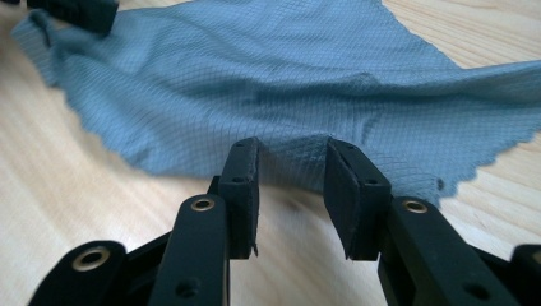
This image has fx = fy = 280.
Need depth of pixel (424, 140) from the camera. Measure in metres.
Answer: 0.128 meters
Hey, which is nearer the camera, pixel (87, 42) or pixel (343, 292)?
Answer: Pixel (343, 292)
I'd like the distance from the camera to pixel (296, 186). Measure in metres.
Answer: 0.122 meters
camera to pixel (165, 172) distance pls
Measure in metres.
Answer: 0.129 meters
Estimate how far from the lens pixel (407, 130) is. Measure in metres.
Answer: 0.132 meters
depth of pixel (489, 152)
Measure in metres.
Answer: 0.123 meters
